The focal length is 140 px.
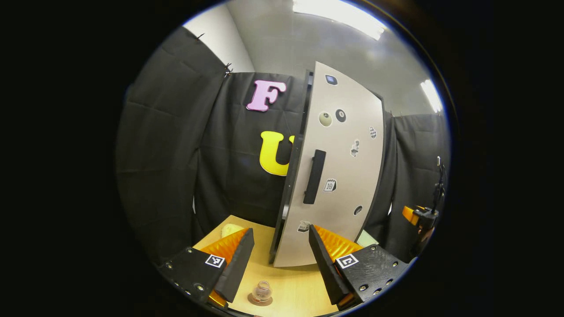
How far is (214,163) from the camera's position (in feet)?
3.352

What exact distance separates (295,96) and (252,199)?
0.975 m

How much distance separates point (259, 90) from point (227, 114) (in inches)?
14.08

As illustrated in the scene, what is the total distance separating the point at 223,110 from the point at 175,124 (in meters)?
0.434

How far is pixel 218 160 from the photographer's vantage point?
1019mm

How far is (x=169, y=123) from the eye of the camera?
2.522 ft

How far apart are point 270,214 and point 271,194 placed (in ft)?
0.579

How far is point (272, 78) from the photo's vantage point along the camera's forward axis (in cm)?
105.5

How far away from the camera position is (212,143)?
1.050 m

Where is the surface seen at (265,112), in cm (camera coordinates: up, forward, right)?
(42.4, 103.8, -12.2)

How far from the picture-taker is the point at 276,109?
3.389ft

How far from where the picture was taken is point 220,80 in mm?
1138

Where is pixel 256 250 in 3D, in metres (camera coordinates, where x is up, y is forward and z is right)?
(-0.551, 0.608, -0.130)

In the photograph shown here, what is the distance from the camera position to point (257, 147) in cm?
99.6
